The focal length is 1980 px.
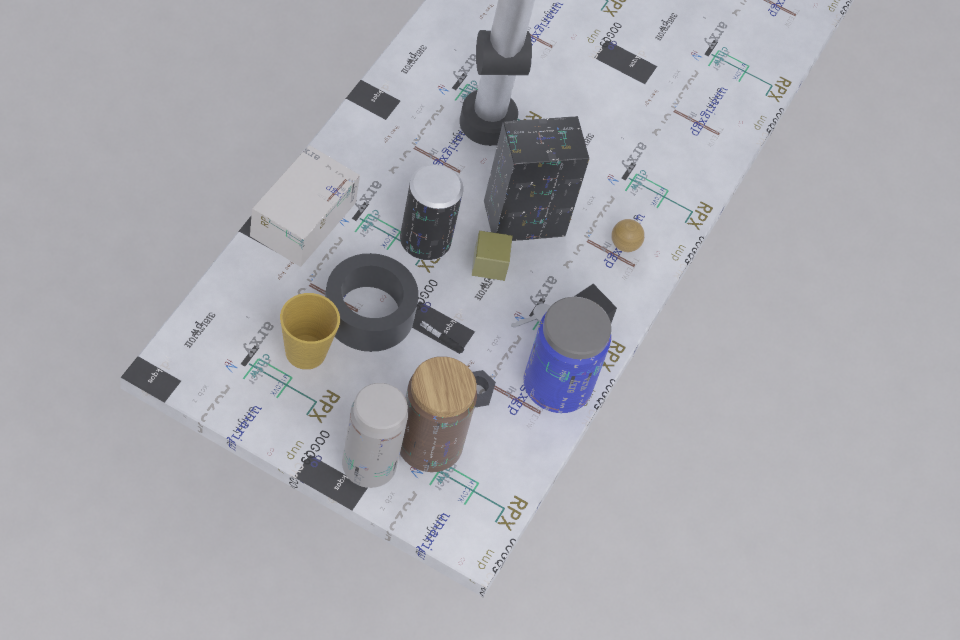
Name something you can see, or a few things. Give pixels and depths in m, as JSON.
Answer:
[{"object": "jar", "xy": [374, 435], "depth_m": 2.208}, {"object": "cube", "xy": [492, 255], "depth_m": 2.464}]

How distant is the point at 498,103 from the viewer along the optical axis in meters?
2.556

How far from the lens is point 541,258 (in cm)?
252.5

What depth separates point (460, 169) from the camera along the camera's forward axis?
2582 millimetres

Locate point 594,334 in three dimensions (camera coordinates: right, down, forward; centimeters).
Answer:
(13.3, 1.7, 230.5)

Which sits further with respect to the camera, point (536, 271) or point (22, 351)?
point (22, 351)

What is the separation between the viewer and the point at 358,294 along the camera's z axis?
245.7 centimetres

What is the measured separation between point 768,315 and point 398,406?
1.293m

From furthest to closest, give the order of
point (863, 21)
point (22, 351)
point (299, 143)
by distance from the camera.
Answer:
point (863, 21) → point (299, 143) → point (22, 351)

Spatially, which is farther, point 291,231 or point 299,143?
point 299,143

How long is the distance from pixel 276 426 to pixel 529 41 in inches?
22.89

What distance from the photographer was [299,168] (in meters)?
2.470

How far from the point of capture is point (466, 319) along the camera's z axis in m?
2.460

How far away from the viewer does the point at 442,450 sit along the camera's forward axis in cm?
228.8

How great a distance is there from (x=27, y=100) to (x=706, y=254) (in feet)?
3.920

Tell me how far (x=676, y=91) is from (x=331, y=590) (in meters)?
0.914

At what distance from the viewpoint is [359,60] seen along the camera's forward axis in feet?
11.592

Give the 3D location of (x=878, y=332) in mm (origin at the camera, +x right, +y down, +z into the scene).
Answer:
(680, 21, 3375)
